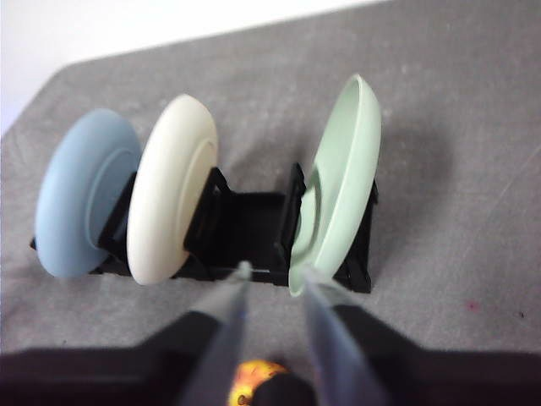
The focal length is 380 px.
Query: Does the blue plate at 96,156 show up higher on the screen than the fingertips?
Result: Yes.
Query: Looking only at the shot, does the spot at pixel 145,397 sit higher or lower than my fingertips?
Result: In the shot, the spot at pixel 145,397 appears lower than the fingertips.
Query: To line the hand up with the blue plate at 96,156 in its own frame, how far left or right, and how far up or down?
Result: It's 187 mm to the left and 28 mm down.
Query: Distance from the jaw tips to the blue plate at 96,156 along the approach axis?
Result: Still 273 mm.
